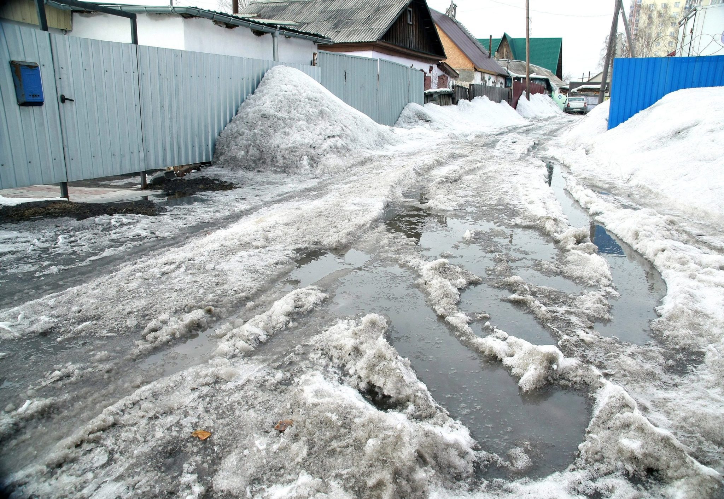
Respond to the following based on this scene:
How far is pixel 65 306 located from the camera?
133 inches

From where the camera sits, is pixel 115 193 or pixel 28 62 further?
pixel 115 193

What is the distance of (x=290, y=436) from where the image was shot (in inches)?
85.0

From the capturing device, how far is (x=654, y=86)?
12531mm

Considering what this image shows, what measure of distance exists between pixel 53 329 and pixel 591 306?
3.72m

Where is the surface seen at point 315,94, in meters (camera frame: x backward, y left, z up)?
(-10.26, 1.00, 3.31)

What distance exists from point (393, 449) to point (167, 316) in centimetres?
190

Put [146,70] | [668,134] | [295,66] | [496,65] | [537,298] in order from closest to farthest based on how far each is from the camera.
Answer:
[537,298] < [146,70] < [668,134] < [295,66] < [496,65]

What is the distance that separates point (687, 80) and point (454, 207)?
32.1ft

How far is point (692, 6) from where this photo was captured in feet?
79.4

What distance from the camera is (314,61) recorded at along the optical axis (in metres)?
13.4

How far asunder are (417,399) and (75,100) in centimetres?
625

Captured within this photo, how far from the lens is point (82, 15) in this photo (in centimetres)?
1072

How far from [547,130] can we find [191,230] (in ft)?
68.3

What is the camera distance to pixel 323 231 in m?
5.21

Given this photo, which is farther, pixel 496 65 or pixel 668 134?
pixel 496 65

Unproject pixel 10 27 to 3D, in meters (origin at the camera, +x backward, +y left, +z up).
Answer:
(-5.46, 4.01, 2.53)

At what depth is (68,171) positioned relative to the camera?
6.33 m

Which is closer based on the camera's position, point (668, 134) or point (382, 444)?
point (382, 444)

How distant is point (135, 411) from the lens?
232 cm

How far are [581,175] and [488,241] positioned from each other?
561 cm

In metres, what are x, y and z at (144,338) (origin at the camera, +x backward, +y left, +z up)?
(-3.02, 1.37, -0.56)

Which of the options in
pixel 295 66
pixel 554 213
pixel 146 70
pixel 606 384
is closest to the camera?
pixel 606 384
